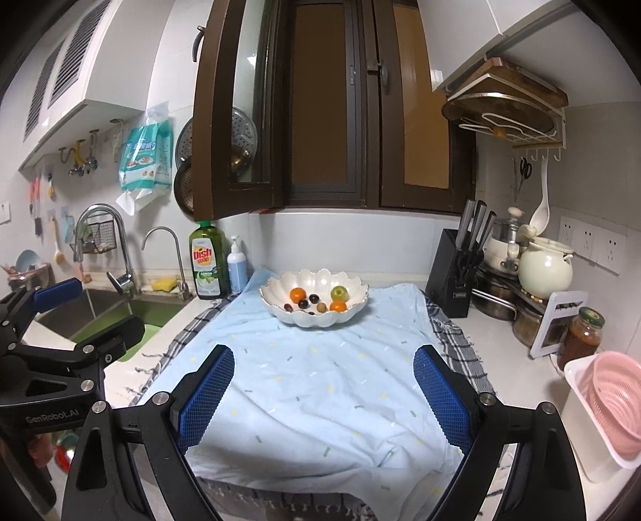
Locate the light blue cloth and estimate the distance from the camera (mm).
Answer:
(321, 385), 399 mm

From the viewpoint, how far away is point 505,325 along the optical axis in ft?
1.81

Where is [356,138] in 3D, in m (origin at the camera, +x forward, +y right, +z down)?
(0.768, 0.115, -0.480)

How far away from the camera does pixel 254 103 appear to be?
572mm

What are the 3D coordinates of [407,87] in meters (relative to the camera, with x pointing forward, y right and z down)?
(0.626, 0.284, -0.639)

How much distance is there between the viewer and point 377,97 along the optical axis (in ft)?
2.10

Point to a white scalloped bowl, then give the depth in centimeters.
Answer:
[317, 319], 52.5 centimeters

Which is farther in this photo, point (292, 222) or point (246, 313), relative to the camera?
point (292, 222)

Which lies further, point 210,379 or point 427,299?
point 427,299

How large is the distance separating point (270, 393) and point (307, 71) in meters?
1.00

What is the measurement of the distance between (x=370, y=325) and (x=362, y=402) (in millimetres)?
251

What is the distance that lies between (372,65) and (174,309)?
1055mm

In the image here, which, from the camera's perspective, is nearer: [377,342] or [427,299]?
[377,342]

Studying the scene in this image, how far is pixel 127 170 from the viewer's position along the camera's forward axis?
0.61 meters

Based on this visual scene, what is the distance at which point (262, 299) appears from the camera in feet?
1.87

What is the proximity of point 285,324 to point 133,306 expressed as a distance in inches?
26.09

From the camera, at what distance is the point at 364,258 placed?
2.519ft

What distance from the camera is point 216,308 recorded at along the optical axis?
0.64 m

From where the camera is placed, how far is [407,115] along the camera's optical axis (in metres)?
0.66
